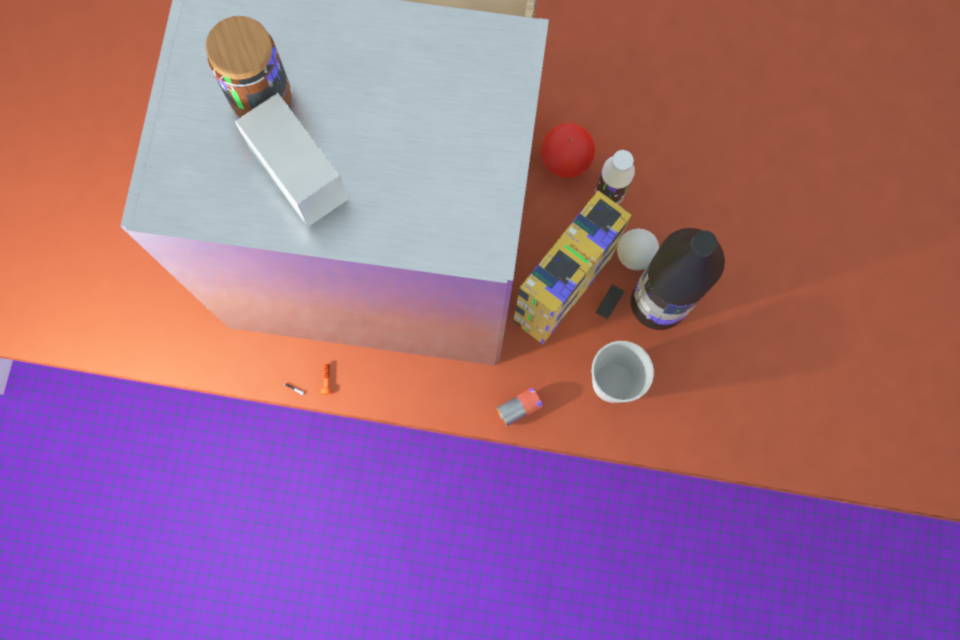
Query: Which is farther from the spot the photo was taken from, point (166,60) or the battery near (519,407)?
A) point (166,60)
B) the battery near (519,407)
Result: B
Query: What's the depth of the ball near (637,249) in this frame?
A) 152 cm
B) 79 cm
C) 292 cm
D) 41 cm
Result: A
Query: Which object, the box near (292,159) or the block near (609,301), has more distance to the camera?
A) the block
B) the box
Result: A
